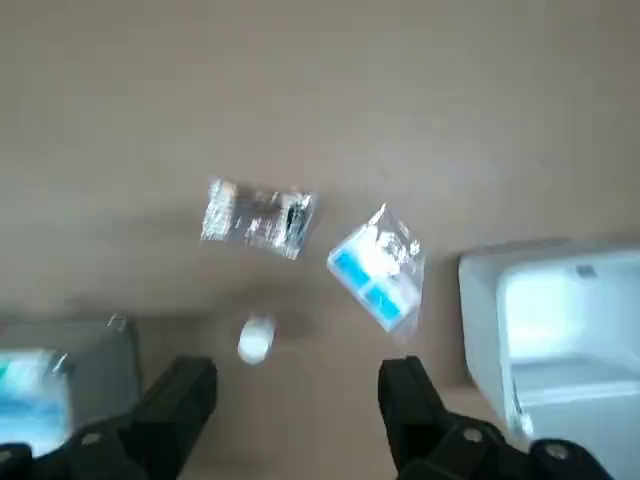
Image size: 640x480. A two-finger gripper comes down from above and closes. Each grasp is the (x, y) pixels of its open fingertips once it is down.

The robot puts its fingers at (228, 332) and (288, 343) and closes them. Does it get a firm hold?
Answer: Yes

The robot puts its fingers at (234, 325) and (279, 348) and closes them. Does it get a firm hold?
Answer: Yes

